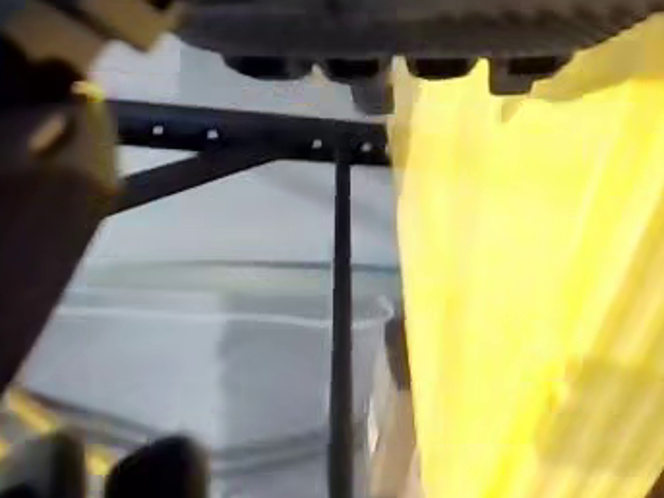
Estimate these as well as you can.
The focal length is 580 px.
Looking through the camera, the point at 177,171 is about 63.0 centimetres away.
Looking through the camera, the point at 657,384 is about 13.1 centimetres away.
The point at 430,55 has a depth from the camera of 7.7 centimetres.
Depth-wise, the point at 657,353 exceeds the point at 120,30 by 6.6 centimetres.
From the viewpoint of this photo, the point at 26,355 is 6.4 centimetres away.
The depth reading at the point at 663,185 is 10.1 centimetres.
